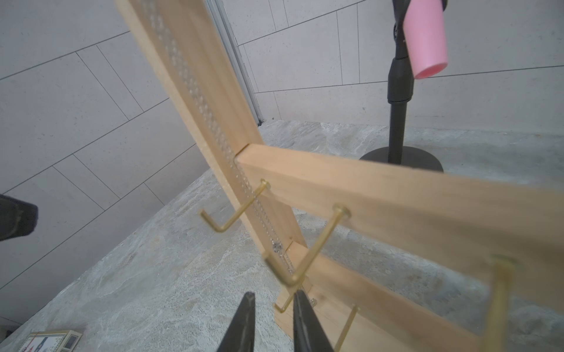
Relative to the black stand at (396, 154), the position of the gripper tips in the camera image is lower.
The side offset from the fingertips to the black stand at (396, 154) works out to 6.7 inches to the right.
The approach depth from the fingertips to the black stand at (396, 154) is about 8.0 inches.
